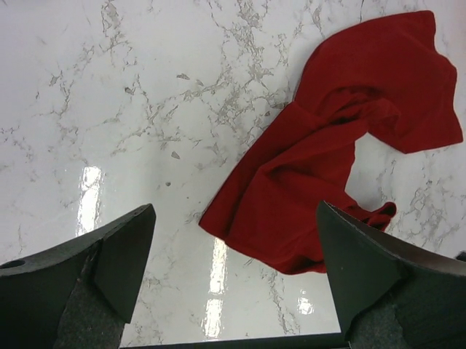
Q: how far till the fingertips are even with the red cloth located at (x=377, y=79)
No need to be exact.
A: 26 cm.
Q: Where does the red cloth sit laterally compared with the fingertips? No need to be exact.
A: Right 19 cm.
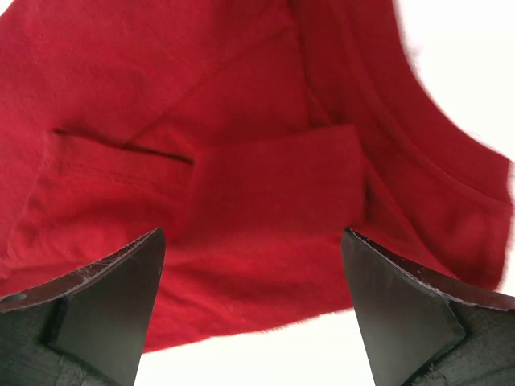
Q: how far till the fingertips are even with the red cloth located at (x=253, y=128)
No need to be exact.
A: 5 cm.
